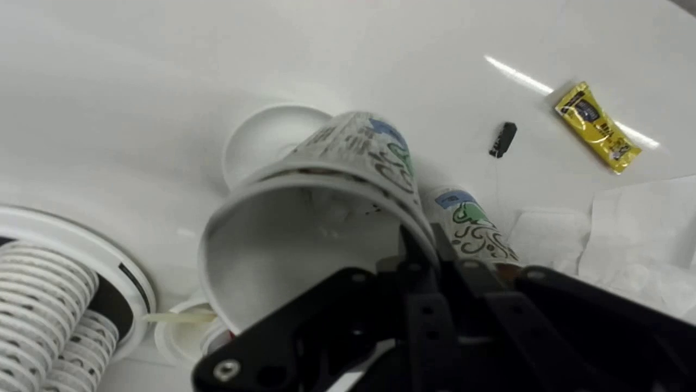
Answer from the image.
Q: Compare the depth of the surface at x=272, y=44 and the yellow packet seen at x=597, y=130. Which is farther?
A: The farther one is the yellow packet seen at x=597, y=130.
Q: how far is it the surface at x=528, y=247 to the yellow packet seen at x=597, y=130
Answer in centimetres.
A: Best guess: 14.0 centimetres.
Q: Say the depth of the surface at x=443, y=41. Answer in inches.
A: Approximately 11.6 inches.
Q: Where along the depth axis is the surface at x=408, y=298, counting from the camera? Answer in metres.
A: I'd estimate 0.103 metres.
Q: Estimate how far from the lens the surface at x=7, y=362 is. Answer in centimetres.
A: Somewhere near 29.2 centimetres.
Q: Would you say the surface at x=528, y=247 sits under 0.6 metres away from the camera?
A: Yes
